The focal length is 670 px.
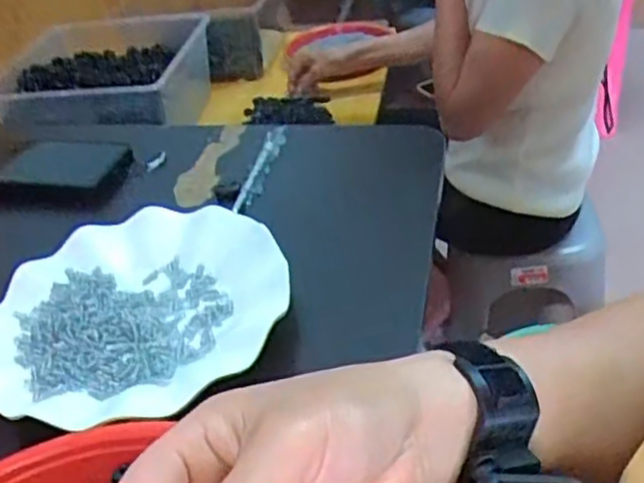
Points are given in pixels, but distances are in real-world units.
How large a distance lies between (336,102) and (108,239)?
29.10 inches

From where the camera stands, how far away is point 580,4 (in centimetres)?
78.3

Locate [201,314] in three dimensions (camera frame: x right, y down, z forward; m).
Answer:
(-0.076, 0.046, 0.427)

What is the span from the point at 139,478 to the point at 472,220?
828mm

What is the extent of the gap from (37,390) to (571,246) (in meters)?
0.898

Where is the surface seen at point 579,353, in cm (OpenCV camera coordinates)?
(13.0, 5.7, 33.0)

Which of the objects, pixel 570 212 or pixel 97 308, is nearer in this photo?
pixel 97 308

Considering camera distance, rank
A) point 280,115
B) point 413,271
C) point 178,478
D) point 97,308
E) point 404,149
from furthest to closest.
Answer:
point 280,115 > point 413,271 > point 404,149 > point 97,308 > point 178,478

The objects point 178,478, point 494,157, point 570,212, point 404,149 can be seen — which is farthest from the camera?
point 570,212

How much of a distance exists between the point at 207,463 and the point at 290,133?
1.291 ft

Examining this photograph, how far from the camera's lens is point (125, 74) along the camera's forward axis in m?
1.056

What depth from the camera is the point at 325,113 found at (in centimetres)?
111.5

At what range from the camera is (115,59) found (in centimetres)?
105.8

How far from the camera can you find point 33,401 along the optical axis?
37.1cm

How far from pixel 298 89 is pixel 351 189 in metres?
0.556

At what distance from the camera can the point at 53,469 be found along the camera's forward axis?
1.095 feet

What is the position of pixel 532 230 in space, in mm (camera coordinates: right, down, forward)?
(335, -18, 1047)

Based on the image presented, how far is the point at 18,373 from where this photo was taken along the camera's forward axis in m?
0.387

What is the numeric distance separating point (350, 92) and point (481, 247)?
36.2 cm

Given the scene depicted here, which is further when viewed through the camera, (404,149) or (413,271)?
(413,271)

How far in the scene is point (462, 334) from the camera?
1.091 metres

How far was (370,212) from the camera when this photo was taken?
67.8 cm

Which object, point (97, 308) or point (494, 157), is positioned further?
point (494, 157)
